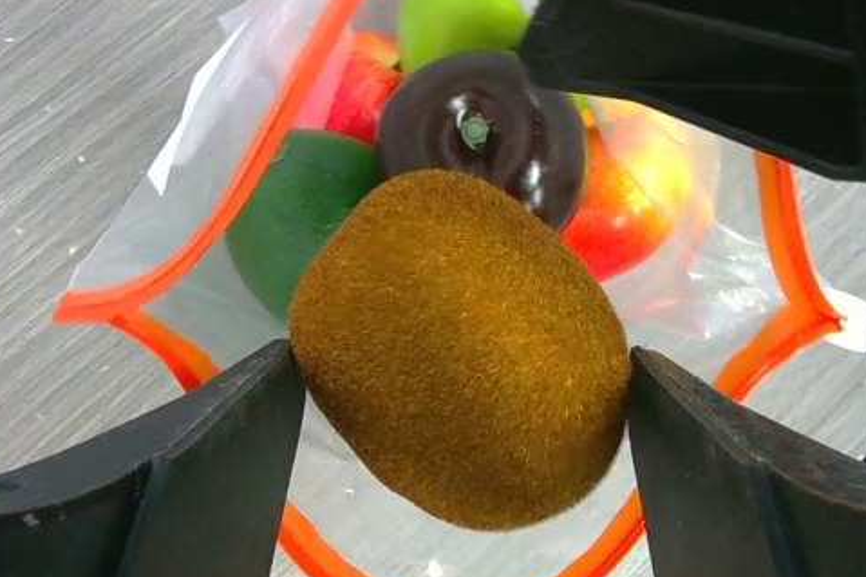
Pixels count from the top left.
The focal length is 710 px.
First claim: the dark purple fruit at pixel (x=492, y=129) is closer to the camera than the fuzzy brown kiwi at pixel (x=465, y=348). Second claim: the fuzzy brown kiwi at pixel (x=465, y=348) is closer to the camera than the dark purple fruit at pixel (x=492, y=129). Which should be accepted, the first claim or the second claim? the second claim
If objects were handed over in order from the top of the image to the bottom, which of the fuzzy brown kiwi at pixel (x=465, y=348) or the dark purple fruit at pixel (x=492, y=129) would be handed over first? the dark purple fruit
